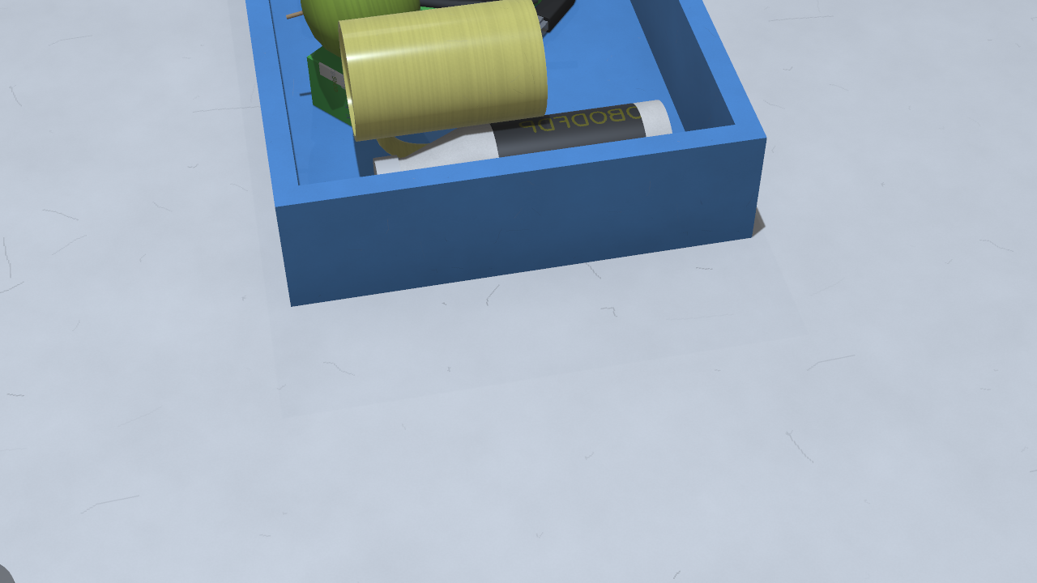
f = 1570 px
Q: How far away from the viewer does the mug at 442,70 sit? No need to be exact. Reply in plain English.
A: Seen from the camera, the mug at 442,70 lies at a depth of 83cm.
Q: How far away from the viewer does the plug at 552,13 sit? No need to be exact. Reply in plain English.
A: Seen from the camera, the plug at 552,13 lies at a depth of 100cm.
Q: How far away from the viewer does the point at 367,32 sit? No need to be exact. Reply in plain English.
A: Seen from the camera, the point at 367,32 lies at a depth of 83cm.
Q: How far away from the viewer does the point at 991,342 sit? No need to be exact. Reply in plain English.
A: Seen from the camera, the point at 991,342 lies at a depth of 83cm.
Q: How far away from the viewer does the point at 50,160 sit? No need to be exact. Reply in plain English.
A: Seen from the camera, the point at 50,160 lies at a depth of 93cm.
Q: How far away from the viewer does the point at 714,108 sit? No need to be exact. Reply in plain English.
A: Seen from the camera, the point at 714,108 lies at a depth of 87cm.
